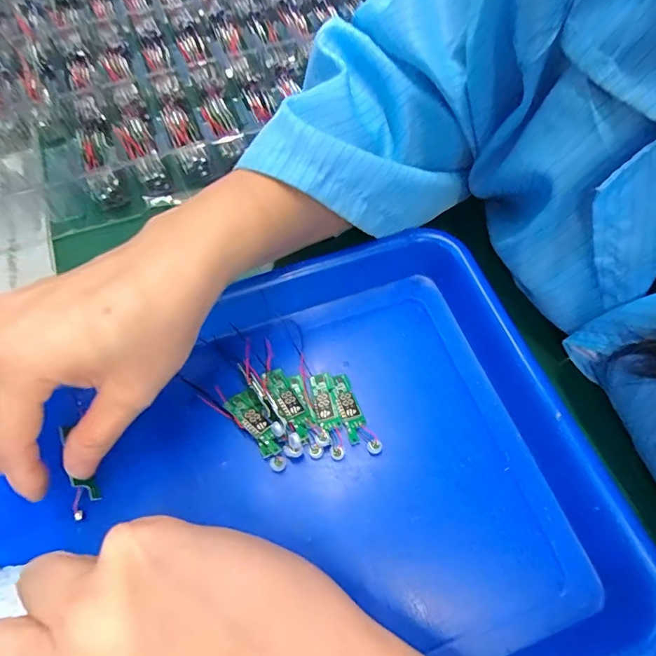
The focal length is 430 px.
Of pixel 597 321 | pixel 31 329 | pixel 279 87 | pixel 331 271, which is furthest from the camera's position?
pixel 279 87

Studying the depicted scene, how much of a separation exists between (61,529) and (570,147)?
30.4 cm

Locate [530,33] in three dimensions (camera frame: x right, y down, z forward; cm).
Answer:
(8.7, -12.3, 18.5)

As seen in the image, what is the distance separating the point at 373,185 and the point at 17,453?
21.0cm

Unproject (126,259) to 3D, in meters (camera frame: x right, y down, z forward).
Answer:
(-0.086, -0.029, 0.196)

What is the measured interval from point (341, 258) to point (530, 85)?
0.130 metres

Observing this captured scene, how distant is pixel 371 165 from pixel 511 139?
0.244ft

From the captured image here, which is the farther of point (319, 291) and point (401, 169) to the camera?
point (319, 291)

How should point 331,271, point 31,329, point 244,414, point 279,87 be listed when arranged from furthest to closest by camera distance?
point 279,87 → point 331,271 → point 244,414 → point 31,329

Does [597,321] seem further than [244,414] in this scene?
No

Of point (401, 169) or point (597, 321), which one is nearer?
point (597, 321)

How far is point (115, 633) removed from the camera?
0.121 metres

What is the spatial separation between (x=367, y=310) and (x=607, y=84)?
0.163m

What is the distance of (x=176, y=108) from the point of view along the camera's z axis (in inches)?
14.86

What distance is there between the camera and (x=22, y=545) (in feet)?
0.721

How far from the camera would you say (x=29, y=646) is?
0.129 meters

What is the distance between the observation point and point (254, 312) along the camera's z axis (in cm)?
27.2

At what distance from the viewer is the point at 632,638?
15.8 centimetres

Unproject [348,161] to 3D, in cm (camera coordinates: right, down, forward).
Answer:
(1.2, -8.7, 23.3)

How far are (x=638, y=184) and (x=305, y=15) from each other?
0.398 m

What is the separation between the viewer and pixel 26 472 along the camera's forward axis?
0.628ft

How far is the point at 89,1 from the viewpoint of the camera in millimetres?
468

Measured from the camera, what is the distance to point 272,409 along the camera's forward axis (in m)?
0.228
